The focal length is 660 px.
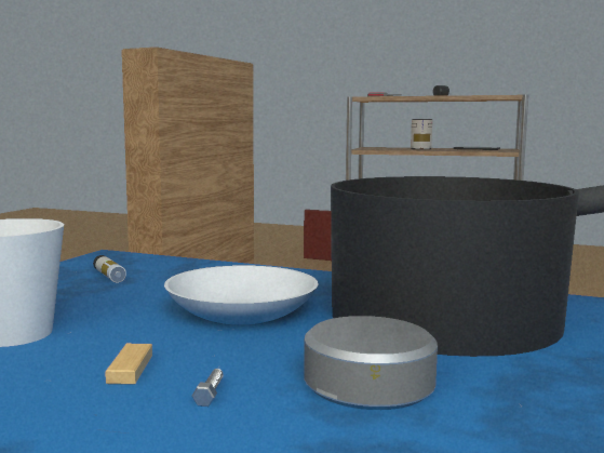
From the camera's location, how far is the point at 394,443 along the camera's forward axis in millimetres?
362

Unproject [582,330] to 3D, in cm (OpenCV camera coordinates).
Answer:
(23.1, 8.5, 56.3)

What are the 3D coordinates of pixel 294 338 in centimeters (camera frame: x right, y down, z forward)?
(-0.6, 8.9, 52.8)

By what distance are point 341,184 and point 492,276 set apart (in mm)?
178

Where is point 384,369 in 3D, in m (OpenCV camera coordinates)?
(0.048, 0.084, 0.395)

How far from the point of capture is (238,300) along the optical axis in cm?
62.3

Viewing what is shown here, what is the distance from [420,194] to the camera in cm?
67.1

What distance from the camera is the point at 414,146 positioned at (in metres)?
2.42

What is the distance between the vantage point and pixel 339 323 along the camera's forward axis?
1.490 ft

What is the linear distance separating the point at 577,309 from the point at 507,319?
0.16 m

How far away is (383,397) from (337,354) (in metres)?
0.04

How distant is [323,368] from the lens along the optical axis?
0.41 m

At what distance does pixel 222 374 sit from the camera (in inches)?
17.06

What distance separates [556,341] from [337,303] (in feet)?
0.57

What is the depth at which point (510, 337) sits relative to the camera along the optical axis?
499mm

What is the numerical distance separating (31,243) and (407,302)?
0.28 metres

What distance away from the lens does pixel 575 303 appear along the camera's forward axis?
0.64 meters
